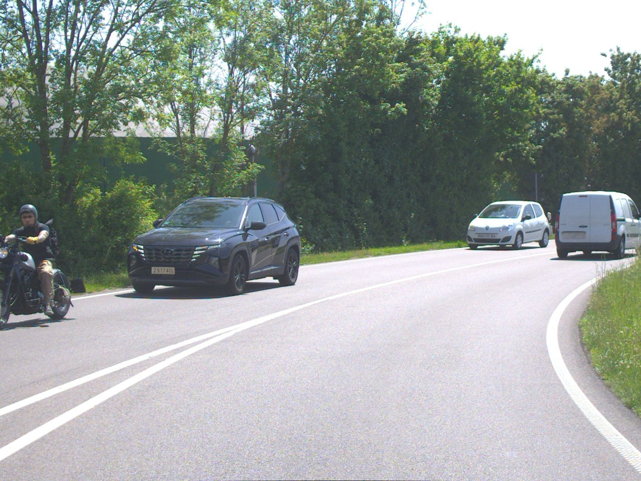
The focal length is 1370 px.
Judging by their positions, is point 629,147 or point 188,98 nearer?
point 188,98

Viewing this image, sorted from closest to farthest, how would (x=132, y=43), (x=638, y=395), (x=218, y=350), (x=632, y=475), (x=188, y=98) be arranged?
(x=632, y=475) < (x=638, y=395) < (x=218, y=350) < (x=132, y=43) < (x=188, y=98)

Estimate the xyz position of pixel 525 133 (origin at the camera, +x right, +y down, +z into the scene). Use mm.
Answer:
(7649, -3978, 51284)

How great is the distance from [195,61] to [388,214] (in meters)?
13.2

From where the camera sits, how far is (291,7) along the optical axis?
130ft

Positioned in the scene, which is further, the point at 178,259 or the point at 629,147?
the point at 629,147

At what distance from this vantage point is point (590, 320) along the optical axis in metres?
17.6

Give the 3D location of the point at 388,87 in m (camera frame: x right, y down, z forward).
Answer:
(2.08, -4.63, 41.76)

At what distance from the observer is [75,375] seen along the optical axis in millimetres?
12138

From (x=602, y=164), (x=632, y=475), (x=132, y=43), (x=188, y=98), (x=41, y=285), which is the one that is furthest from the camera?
(x=602, y=164)

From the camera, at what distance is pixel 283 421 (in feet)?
31.9

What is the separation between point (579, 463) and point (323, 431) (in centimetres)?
191

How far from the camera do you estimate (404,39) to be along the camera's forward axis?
136ft

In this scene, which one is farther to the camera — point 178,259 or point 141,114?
point 141,114

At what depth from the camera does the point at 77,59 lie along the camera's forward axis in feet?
92.6

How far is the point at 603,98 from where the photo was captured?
5880 centimetres

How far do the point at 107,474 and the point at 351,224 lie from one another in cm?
3275

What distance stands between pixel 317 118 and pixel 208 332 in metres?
24.2

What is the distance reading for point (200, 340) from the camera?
49.6ft

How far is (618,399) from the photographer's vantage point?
1092 cm

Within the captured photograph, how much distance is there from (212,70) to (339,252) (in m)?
7.29

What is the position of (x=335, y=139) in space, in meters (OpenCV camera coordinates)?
(0.45, -2.98, 40.63)

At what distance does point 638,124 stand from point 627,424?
53277 mm
